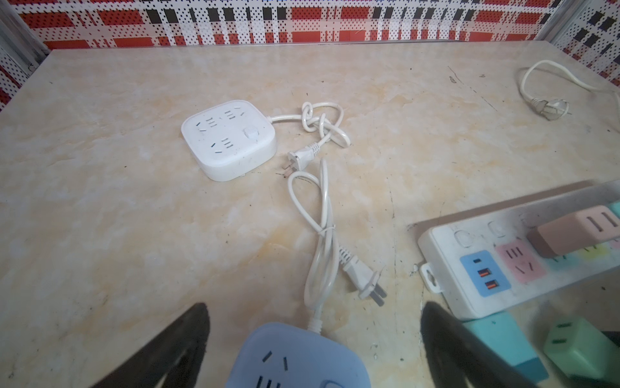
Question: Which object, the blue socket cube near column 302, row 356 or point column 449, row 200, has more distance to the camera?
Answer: point column 449, row 200

